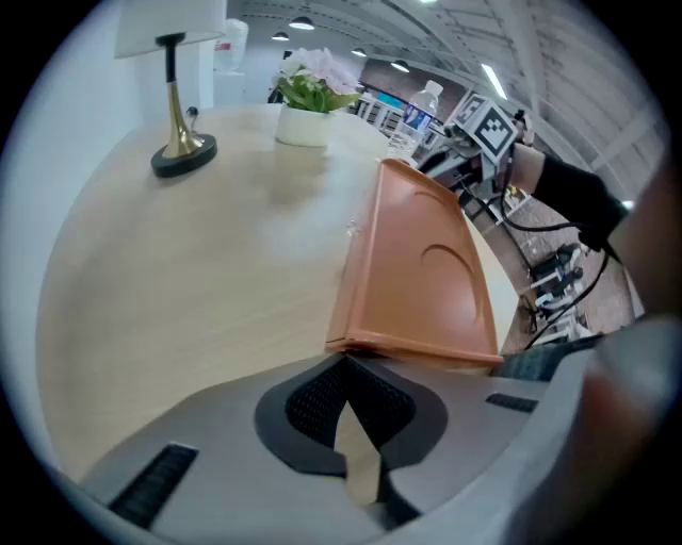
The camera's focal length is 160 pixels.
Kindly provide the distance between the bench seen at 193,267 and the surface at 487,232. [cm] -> 394.7cm
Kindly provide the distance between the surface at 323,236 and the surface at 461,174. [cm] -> 23.3cm
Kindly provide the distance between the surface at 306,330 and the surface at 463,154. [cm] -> 30.7cm
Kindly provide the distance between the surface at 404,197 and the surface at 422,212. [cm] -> 2.6cm
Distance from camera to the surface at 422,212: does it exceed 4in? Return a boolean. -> True
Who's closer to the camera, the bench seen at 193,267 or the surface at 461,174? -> The bench seen at 193,267
